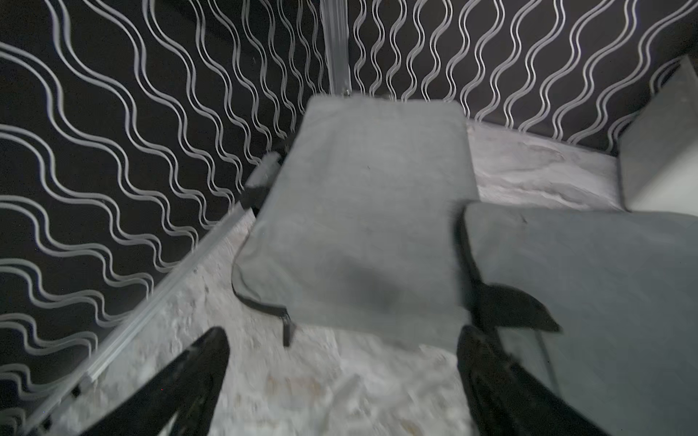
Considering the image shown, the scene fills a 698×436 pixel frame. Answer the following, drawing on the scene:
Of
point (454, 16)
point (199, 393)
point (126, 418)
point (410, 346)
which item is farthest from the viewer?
point (454, 16)

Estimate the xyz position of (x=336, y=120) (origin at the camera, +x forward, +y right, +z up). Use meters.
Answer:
(0.414, -0.015, 0.143)

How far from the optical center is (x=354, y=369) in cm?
25.5

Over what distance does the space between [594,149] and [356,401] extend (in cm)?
55.8

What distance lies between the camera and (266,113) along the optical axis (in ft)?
1.482

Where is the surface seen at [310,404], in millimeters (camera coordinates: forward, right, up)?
(240, -35, -179)

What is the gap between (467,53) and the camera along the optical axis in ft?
1.502

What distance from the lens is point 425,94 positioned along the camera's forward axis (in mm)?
544

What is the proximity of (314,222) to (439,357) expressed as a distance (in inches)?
7.78

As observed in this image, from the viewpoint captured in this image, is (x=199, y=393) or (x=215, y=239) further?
(x=215, y=239)

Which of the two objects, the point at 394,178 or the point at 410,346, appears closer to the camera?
the point at 410,346

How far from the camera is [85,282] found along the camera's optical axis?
0.286m

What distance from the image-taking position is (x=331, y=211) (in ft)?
1.048

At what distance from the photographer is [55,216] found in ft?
0.804

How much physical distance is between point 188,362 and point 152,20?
1.136 ft

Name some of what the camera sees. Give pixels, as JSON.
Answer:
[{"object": "grey bag", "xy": [362, 207]}]

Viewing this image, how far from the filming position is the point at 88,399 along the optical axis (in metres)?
0.258

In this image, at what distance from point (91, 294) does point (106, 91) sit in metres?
0.224
